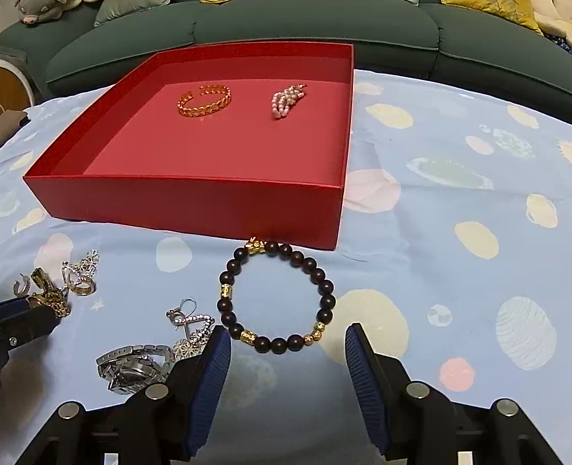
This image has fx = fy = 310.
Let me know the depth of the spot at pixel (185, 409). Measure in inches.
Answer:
about 2.8 inches
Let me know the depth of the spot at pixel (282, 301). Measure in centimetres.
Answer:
about 15.9 centimetres
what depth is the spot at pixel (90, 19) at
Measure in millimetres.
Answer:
about 966 millimetres
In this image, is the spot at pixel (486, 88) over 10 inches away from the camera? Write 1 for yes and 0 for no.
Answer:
1
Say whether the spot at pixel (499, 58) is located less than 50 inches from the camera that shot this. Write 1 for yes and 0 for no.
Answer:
1
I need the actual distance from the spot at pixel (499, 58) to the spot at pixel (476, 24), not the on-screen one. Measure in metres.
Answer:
about 0.140 metres
